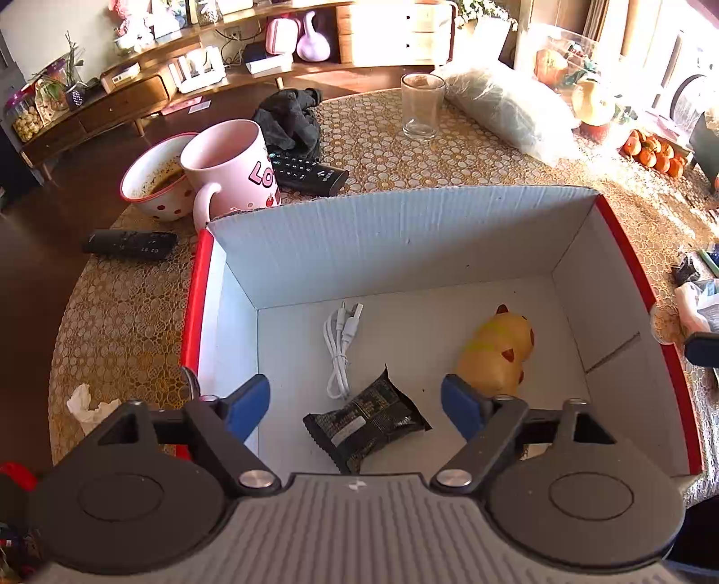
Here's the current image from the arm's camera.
Input: Work out how far the spot at (409,103) is from the camera's viewpoint. Answer in cm.
Output: 35.5 centimetres
Input: Which is at less depth: the spot at (95,193) or the spot at (515,320)?
Output: the spot at (515,320)
Input: What's the camera's distance to the spot at (154,311) in cm?
Output: 29.1 centimetres
Input: If I'm looking through this camera, how far away is the spot at (93,172) in cm?
Output: 132.0 centimetres
Input: Distance of the spot at (515,320) relative to the spot at (154,311) in cm?
Output: 32.1 centimetres
Input: What's the 3D distance the spot at (414,55) to the spot at (409,103) in cm?
Output: 123.6 centimetres
